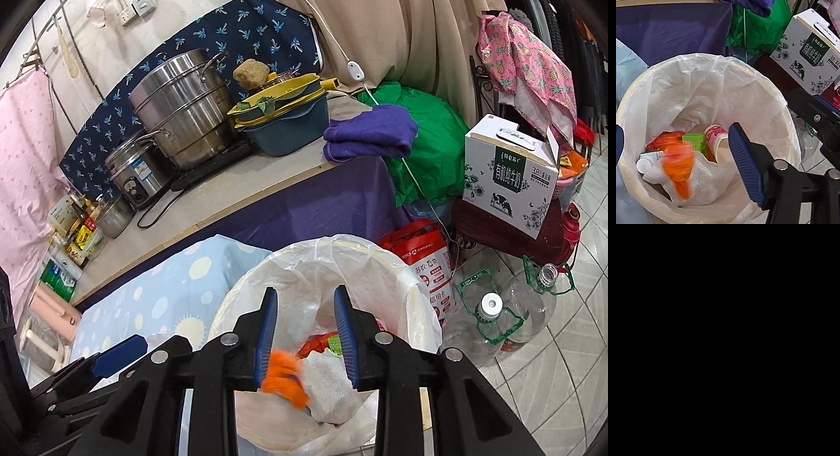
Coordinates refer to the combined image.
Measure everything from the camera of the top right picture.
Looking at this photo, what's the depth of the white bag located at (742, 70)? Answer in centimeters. About 32.0 cm
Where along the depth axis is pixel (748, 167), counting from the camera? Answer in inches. About 3.7 in
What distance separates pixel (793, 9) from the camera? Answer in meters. About 0.963 m
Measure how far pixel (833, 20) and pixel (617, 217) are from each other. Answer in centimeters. About 107.9 cm
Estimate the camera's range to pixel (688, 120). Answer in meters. About 0.442 m
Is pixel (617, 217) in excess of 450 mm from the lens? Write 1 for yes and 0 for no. 0
